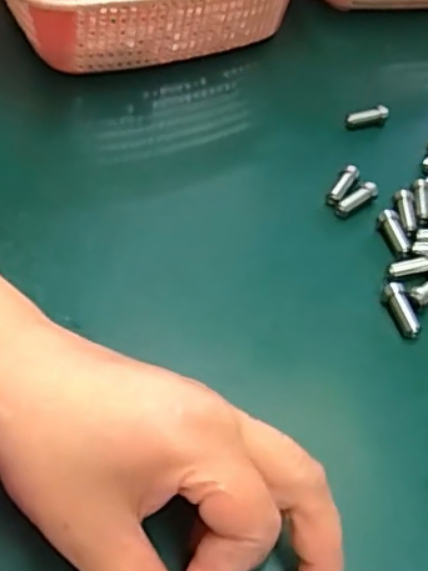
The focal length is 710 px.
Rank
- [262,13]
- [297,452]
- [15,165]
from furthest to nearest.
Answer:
[262,13], [15,165], [297,452]

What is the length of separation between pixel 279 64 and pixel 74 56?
0.142 meters

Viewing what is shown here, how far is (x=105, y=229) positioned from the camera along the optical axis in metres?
0.377

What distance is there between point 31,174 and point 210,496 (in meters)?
0.223

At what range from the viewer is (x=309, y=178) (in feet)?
1.329

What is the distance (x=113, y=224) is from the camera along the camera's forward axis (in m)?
0.381

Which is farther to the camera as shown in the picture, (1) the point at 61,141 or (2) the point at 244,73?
(2) the point at 244,73

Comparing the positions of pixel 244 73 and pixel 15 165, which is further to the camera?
pixel 244 73

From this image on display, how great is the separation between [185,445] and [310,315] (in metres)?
0.143

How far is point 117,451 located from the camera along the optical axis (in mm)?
228

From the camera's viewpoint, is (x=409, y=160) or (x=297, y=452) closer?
(x=297, y=452)

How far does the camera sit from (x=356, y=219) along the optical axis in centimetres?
38.4

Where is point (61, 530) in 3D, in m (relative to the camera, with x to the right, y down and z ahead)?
(-0.048, 0.076, 0.233)

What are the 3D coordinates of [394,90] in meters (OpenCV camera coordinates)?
(0.123, -0.134, 0.470)

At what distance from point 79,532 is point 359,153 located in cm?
28.0

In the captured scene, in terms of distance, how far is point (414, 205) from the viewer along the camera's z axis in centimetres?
38.4

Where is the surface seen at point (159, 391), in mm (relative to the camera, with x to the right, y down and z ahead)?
(-18, 34, 236)

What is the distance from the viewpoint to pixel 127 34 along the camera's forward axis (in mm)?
417

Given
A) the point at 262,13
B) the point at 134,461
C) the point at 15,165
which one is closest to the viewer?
the point at 134,461

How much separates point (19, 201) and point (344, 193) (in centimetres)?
17.6

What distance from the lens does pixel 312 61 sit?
48.2 centimetres

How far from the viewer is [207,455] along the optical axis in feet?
0.757

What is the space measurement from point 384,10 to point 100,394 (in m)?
0.415
